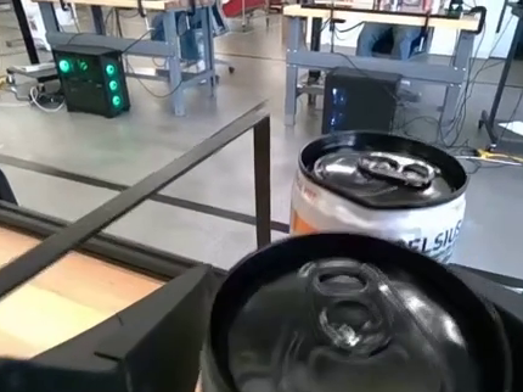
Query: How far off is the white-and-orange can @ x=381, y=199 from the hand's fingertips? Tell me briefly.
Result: Distance from the fingertips to the white-and-orange can @ x=381, y=199: 1 inch.
